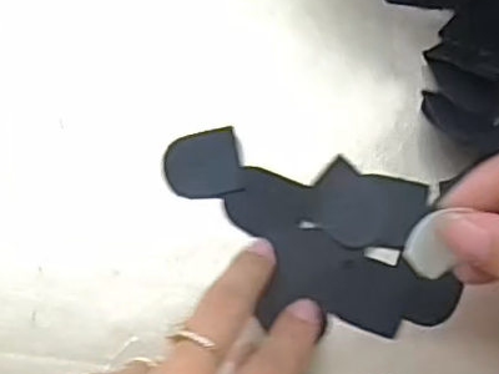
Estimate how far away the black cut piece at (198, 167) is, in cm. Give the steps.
Edges: (162, 164), (242, 164)
Physical size ≈ 3.3 cm
Size in pixels = 242 - 162 = 80 px
Focal length ≈ 750 px
Distance from the camera = focal length × physical size / size in pixels = 750 × 3.3 / 80 = 30.9 cm
